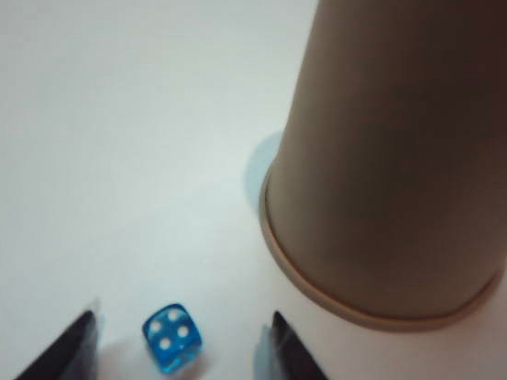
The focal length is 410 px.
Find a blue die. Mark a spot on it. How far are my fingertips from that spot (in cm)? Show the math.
Where the fingertips would meet: pixel (180, 327), depth ≈ 9.5 cm
Blue die: pixel (171, 333), depth ≈ 9.9 cm
Ahead = object depth - fingertip depth = 9.9 - 9.5 = 0.4 cm
Right of the fingertips ≈ -0.2 cm
Down from the fingertips ≈ 0.3 cm
Straight-line distance = √(ahead² + right² + down²) = √(0.4² + (-0.2)² + 0.3²) = 0.5 cm
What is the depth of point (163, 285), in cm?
12.0
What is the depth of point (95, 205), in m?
0.14
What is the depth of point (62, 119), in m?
0.17
